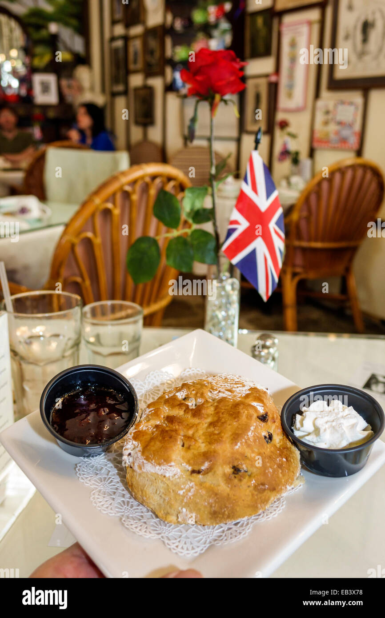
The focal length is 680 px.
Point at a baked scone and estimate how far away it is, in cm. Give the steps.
Location: (209, 453)
Opposite edges: (125, 465), (288, 440)
Apparent size = √((288 − 125)² + (465 − 440)²) = 165 px
Real size ≈ 11.3 cm
Distance = focal length × real size / apparent size = 680 × 11.3 / 165 = 46.6 cm
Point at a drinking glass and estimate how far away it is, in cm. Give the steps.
Location: (112, 332)
Opposite edges: (108, 366), (115, 300)
Apparent size = √((115 − 108)² + (366 − 300)²) = 66 px
Real size ≈ 6.8 cm
Distance = focal length × real size / apparent size = 680 × 6.8 / 66 = 70.1 cm
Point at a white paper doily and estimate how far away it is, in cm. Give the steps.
Location: (139, 513)
Opposite edges: (118, 443), (207, 547)
Apparent size = √((207 − 118)² + (547 − 443)²) = 137 px
Real size ≈ 9.4 cm
Distance = focal length × real size / apparent size = 680 × 9.4 / 137 = 46.7 cm
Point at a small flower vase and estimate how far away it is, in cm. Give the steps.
Location: (223, 302)
Opposite edges: (222, 254), (223, 340)
Apparent size = √((223 − 222)² + (340 − 254)²) = 86 px
Real size ≈ 8.9 cm
Distance = focal length × real size / apparent size = 680 × 8.9 / 86 = 70.4 cm
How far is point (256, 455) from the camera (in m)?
0.462
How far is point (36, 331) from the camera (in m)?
0.630
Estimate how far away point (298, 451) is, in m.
0.491
